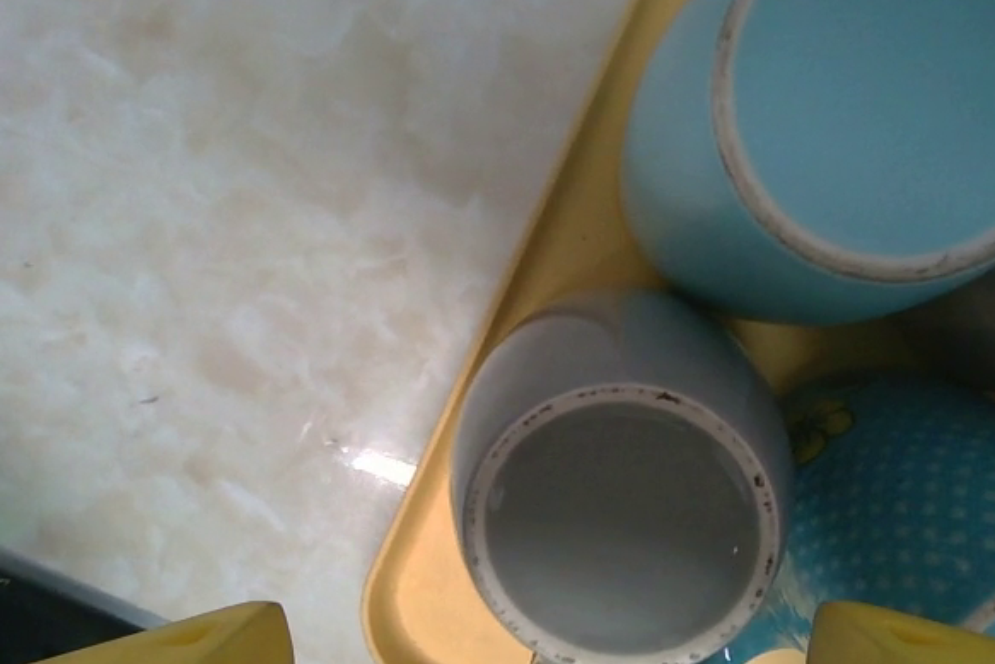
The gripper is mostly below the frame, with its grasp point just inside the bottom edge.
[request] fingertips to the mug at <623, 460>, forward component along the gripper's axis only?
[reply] 2.3 centimeters.
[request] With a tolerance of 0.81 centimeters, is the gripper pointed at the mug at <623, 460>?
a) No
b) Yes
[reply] a
